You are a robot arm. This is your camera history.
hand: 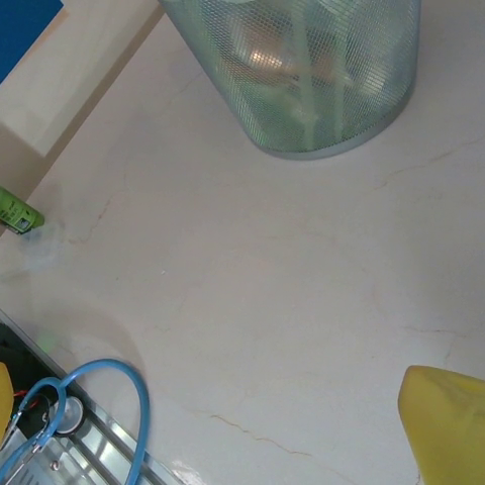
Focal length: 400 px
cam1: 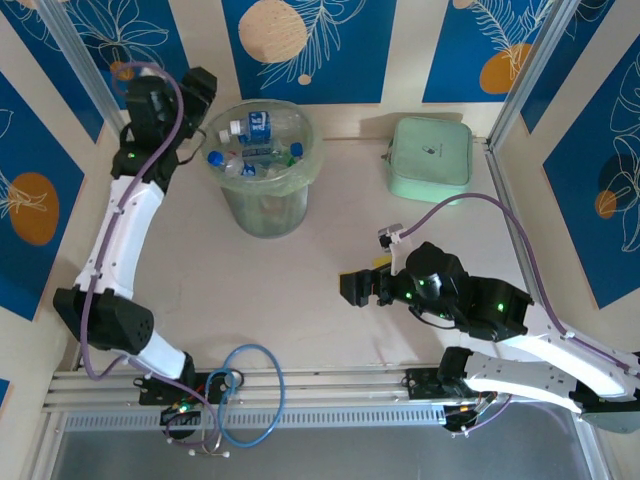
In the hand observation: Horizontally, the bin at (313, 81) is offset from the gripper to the right.
